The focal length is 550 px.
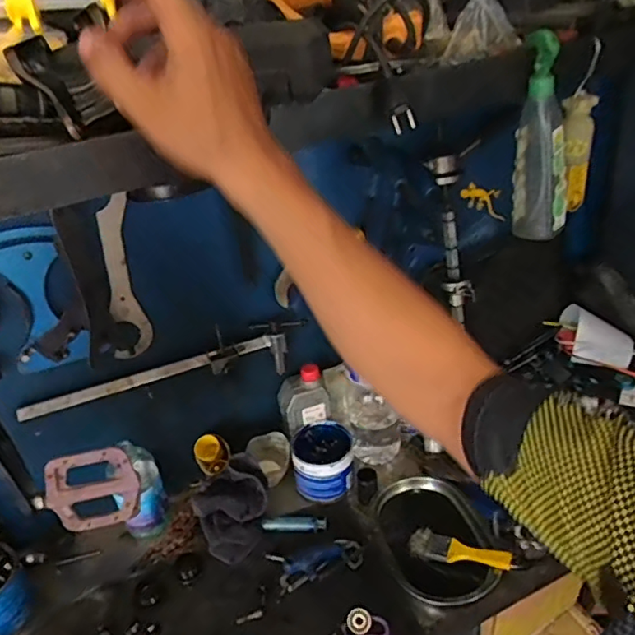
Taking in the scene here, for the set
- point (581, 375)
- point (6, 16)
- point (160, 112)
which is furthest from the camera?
point (581, 375)

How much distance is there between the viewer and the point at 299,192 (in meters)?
0.374

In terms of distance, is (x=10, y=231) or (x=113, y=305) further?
(x=113, y=305)

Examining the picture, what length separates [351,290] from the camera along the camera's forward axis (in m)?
0.393

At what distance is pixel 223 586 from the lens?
78.5 cm

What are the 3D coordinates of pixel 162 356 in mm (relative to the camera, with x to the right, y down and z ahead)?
(-236, 59, 830)

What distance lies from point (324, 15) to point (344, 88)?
0.333 feet

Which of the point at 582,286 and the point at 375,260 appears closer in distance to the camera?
the point at 375,260

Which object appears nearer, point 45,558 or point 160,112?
point 160,112

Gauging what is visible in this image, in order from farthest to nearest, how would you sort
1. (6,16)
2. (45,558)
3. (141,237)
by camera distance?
(45,558) > (141,237) > (6,16)

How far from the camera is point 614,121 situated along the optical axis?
0.940 m

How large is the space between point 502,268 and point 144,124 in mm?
834

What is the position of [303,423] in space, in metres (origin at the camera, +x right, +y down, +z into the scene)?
(-0.024, 0.178, 0.920)

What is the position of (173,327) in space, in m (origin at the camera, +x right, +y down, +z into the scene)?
(-0.218, 0.016, 0.827)

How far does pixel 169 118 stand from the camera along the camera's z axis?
13.47 inches

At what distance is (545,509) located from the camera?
1.046ft

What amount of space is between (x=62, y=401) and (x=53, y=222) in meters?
0.258

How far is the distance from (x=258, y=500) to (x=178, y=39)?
665mm

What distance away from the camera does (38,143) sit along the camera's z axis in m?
0.475

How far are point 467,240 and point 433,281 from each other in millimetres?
137

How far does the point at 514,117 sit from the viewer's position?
0.715m

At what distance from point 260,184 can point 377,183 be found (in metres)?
0.411

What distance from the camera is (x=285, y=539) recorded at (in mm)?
827
